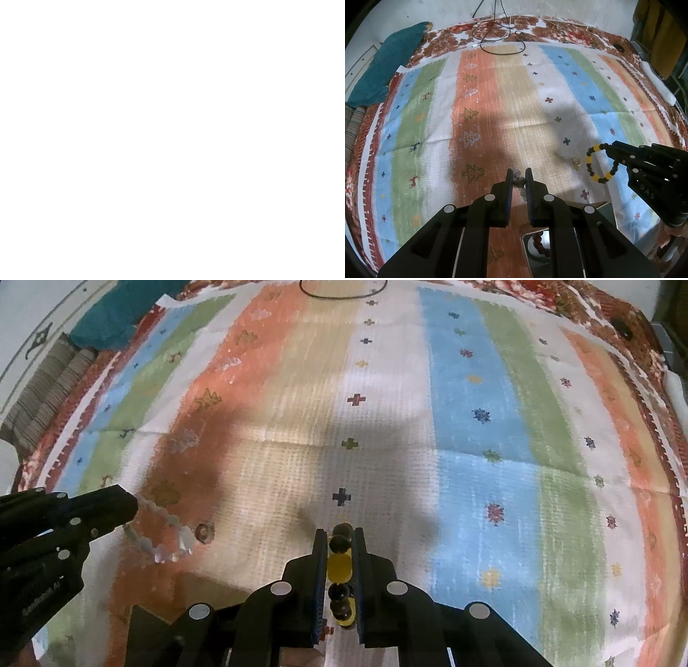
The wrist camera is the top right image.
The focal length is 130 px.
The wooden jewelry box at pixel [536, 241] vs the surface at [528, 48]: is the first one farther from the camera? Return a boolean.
false
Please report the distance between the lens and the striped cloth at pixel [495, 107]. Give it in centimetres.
28.8 centimetres
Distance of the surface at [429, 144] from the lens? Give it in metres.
0.235 metres
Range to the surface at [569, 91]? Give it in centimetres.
32.6 centimetres
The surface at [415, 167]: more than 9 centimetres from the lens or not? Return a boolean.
true
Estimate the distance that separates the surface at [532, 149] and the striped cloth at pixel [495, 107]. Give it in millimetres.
126 millimetres
